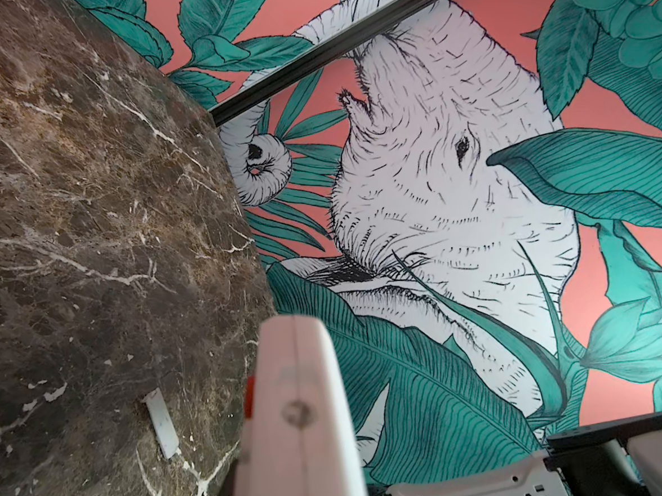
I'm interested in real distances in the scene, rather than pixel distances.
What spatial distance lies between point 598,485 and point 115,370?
0.475 m

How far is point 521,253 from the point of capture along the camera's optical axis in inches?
31.47

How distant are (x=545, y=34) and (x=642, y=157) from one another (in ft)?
0.938

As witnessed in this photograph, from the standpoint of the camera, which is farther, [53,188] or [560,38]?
[560,38]

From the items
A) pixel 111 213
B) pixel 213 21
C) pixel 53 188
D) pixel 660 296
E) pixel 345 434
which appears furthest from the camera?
pixel 660 296

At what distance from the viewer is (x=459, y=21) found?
33.69 inches

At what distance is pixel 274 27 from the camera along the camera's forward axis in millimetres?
770

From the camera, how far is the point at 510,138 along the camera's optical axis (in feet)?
2.682

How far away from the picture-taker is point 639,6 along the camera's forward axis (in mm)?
788

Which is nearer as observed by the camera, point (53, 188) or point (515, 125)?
point (53, 188)

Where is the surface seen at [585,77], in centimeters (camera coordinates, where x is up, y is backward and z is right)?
(30.1, -79.8, 47.8)

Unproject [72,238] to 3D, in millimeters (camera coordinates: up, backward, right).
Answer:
(8, -329, -243)

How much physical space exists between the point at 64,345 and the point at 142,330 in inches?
3.80

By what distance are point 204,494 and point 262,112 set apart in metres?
0.776

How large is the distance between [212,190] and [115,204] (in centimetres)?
29.7

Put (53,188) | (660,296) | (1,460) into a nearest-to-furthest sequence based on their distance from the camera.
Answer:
(1,460) → (53,188) → (660,296)

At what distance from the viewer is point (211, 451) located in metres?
0.413

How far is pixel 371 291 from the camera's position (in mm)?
849

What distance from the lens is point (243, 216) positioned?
0.812m

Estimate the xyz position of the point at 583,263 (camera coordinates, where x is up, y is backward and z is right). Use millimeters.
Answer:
(-30, -778, 469)

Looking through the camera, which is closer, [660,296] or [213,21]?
[213,21]

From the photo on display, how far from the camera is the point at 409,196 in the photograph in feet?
2.780

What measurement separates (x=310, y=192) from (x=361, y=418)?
0.488m
